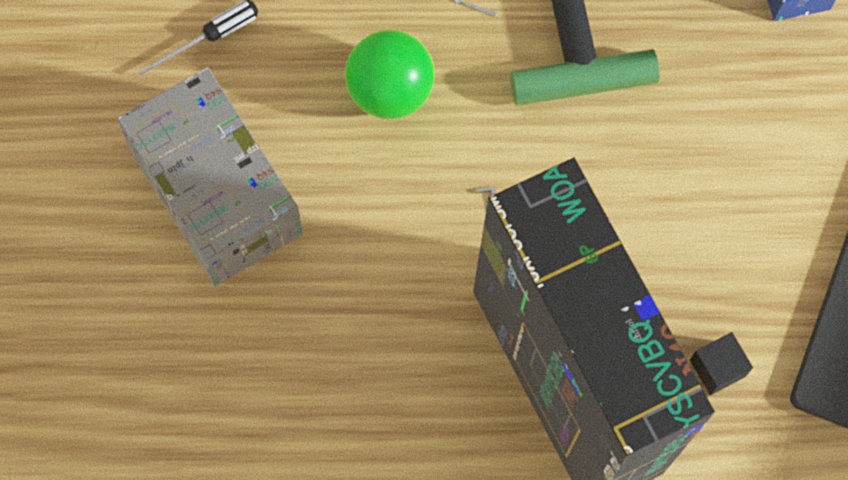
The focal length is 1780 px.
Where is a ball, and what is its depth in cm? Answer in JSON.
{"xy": [389, 74], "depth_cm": 129.6}
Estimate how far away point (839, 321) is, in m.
1.300
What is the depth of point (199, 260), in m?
1.306
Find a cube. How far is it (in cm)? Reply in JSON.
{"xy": [721, 363], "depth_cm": 127.1}
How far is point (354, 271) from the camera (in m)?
1.318
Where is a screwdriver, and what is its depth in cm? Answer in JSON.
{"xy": [217, 28], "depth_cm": 135.8}
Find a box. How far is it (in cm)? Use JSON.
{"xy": [211, 176], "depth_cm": 126.8}
